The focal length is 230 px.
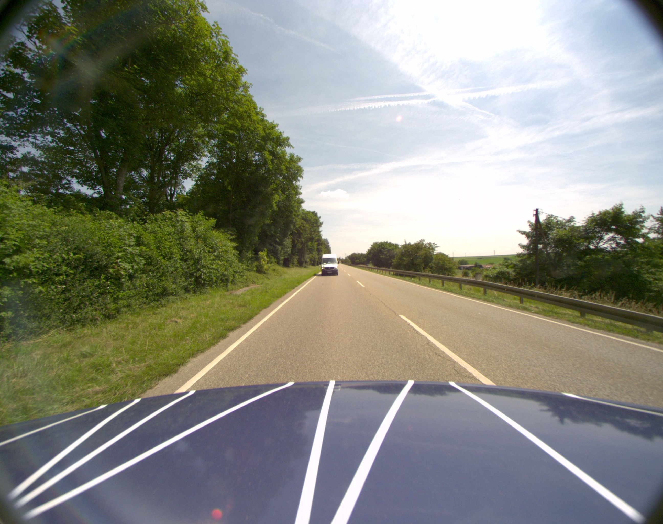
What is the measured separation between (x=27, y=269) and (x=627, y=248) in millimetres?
36123

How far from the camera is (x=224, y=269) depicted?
1223 centimetres

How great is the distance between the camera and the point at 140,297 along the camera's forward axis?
714cm

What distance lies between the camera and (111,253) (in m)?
6.23

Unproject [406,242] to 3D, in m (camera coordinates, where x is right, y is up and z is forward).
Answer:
(8.66, 2.52, 27.18)

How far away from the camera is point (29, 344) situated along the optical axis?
4549 millimetres

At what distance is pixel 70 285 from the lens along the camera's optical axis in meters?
5.30

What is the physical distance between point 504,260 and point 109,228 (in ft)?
113

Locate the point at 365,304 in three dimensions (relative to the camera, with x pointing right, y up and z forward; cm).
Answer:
(123, -152, 882)

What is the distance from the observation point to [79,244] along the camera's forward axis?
5446 millimetres

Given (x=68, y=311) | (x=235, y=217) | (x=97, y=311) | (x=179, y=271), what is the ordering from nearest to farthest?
1. (x=68, y=311)
2. (x=97, y=311)
3. (x=179, y=271)
4. (x=235, y=217)

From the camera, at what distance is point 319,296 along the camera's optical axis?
11399mm

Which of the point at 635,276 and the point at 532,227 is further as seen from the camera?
the point at 532,227

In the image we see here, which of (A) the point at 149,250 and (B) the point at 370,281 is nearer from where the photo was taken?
(A) the point at 149,250

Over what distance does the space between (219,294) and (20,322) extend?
586cm

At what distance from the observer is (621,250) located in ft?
70.6

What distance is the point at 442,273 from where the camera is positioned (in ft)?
75.1

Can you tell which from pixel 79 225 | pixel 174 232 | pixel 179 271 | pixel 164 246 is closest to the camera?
pixel 79 225

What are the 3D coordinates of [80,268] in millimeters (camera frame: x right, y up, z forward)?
(-5976, -86, 5523)

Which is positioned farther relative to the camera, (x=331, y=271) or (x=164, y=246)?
(x=331, y=271)

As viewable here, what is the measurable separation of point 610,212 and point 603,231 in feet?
6.03

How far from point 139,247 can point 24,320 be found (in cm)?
317

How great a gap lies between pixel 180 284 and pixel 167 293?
41.7 inches
